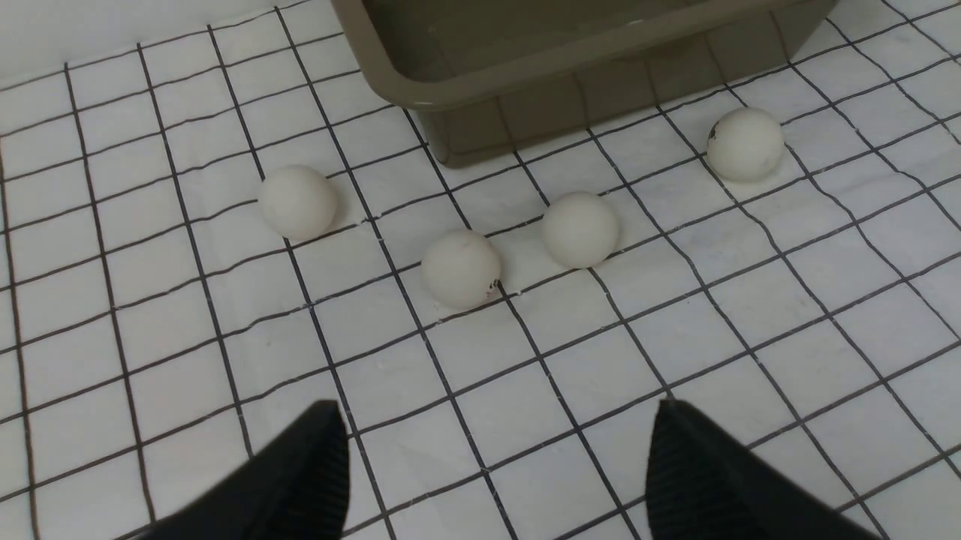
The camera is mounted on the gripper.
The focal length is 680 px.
(1) Please work out how wide the ball at (579, 227) is.
Solution: 4.0 centimetres.
(2) What distance separates the ball at (579, 227) from the camera?
Solution: 34.4 centimetres.
